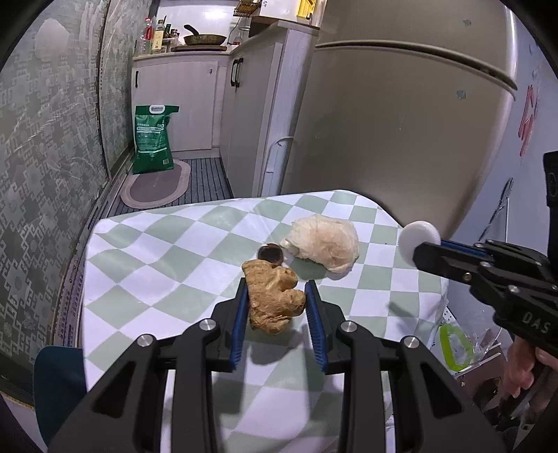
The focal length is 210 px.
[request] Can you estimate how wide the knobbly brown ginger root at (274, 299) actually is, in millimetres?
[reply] 27 millimetres
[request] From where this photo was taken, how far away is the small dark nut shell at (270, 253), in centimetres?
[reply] 16.5 centimetres
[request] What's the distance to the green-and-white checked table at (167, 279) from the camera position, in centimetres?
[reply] 14.1 centimetres
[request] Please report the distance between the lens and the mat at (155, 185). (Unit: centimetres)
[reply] 100.9 centimetres
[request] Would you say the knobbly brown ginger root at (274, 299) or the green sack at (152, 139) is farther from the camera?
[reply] the green sack
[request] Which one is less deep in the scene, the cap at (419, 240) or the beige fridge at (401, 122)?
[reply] the cap
